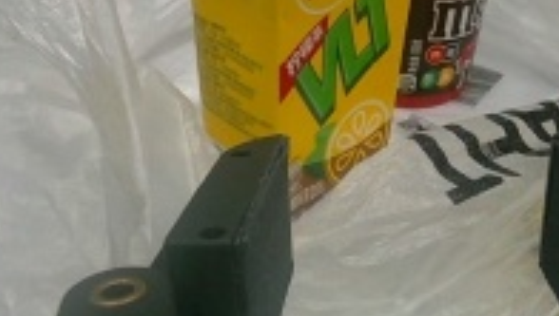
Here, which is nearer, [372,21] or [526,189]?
[526,189]

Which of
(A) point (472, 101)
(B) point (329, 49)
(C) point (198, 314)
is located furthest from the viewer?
(A) point (472, 101)

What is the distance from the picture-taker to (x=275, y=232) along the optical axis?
9.7 cm

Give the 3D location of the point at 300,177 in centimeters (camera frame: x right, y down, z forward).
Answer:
(0.8, 0.7, 22.0)

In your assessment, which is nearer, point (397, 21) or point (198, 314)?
point (198, 314)

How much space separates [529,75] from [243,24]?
179 mm

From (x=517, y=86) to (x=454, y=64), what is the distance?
0.047m

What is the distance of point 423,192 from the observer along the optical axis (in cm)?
14.0

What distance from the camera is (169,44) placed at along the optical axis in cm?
31.9

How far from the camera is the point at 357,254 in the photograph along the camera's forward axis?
0.434 ft

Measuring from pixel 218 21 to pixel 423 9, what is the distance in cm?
9.8

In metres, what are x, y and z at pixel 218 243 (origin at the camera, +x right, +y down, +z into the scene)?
(-0.007, 0.011, 0.079)

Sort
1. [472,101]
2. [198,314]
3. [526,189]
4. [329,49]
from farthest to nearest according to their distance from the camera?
1. [472,101]
2. [329,49]
3. [526,189]
4. [198,314]

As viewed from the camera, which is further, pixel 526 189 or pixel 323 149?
pixel 323 149

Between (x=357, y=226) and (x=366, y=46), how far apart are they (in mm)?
98

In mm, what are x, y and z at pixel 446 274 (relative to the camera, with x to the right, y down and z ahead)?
(38, 26, 134)

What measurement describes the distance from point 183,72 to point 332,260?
0.190 metres

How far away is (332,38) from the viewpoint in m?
0.200

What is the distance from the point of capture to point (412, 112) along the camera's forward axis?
280 mm

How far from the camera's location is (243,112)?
20.5 cm

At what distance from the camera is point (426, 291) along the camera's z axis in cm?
13.1

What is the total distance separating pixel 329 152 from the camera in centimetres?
22.5

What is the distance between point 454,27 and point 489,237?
140 millimetres
